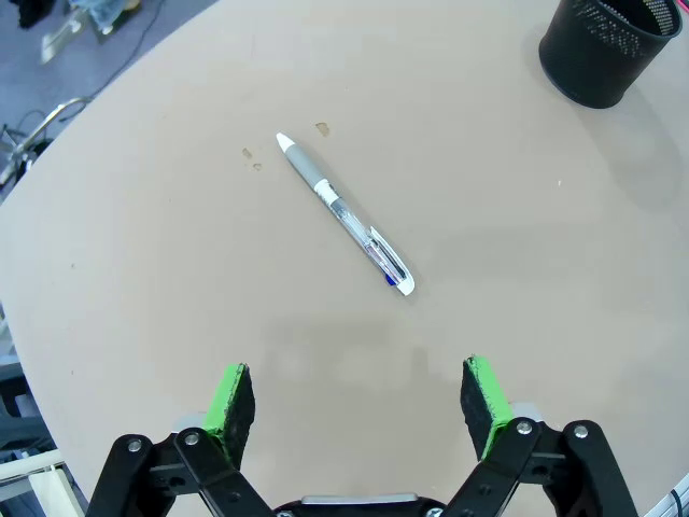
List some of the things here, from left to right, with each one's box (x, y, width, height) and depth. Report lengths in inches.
1. white and gray pen: [277, 132, 137, 163]; 9.5 in
2. black mesh pen holder: [539, 0, 142, 108]; 7.2 in

